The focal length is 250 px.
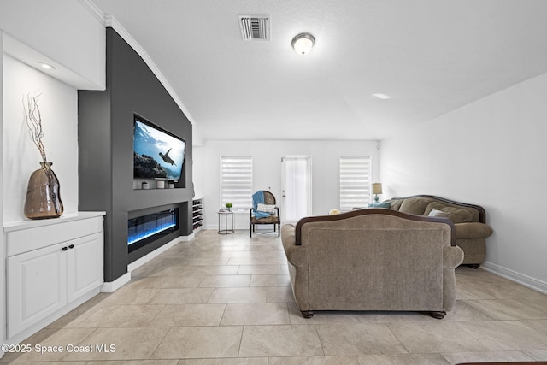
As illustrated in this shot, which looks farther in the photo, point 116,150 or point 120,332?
point 116,150

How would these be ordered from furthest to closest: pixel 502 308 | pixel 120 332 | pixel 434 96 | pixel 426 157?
pixel 426 157, pixel 434 96, pixel 502 308, pixel 120 332

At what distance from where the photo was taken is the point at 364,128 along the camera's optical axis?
6109 millimetres

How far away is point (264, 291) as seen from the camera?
2.85m

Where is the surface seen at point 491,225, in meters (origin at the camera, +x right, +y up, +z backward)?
(3.09, -0.61, -3.55)

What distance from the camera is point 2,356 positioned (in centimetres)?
181

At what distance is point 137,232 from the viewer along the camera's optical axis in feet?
12.4

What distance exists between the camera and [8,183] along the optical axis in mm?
2143

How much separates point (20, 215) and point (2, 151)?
653 mm

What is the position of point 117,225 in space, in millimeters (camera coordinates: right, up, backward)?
(-1880, -515, -3018)

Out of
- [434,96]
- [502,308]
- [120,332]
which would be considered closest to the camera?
[120,332]

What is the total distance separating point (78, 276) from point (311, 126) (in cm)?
505

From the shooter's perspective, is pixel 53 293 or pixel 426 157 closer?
pixel 53 293

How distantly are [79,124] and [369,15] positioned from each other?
3509mm

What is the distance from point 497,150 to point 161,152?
506cm

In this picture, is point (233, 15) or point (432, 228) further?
point (233, 15)

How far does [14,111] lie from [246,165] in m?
5.05

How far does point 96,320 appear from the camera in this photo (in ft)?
7.50

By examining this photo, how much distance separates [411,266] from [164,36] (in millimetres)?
3900

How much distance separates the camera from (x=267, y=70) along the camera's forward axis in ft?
12.9

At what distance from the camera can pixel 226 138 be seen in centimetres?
689

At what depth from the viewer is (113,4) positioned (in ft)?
9.14

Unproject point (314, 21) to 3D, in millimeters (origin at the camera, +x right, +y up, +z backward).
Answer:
(485, 1882, -2932)
